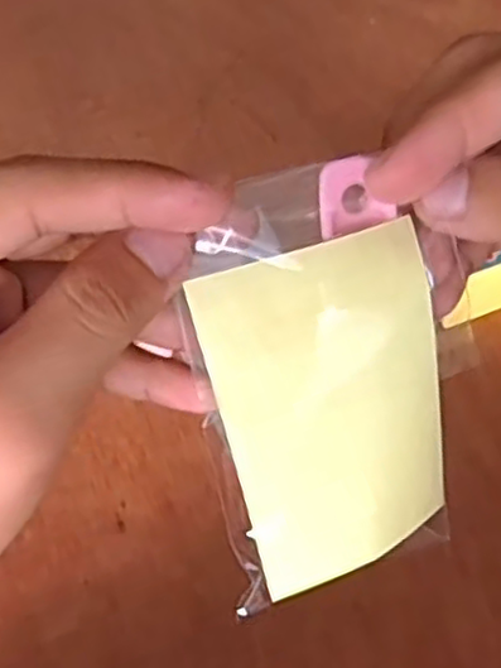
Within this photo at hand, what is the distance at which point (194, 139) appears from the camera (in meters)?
0.513

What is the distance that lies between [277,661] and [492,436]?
0.138 m

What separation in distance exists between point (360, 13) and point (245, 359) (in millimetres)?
461

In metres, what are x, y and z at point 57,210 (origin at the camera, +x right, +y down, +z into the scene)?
(-0.039, -0.025, 0.170)

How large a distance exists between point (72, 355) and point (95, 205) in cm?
3.1

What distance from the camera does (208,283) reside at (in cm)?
19.6

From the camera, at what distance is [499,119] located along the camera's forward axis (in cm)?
18.6

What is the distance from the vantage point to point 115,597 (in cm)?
34.4

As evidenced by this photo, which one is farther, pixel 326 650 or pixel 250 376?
pixel 326 650

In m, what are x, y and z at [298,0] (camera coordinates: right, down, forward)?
(0.035, -0.244, 0.602)

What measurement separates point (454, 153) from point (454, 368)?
22.5 centimetres

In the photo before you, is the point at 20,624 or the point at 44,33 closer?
the point at 20,624

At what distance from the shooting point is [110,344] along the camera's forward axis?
17.4 centimetres

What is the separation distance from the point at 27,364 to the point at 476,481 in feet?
0.827

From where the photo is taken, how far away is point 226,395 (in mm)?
200

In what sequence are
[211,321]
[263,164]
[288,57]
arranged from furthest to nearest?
[288,57], [263,164], [211,321]

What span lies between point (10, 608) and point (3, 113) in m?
0.329

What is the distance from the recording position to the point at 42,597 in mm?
347

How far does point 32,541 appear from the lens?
0.361 metres

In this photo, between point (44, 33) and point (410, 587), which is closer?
point (410, 587)

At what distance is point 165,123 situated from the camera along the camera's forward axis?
0.524 m

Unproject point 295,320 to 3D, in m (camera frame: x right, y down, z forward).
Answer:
(0.011, -0.003, 0.202)

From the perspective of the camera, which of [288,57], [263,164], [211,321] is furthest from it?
[288,57]
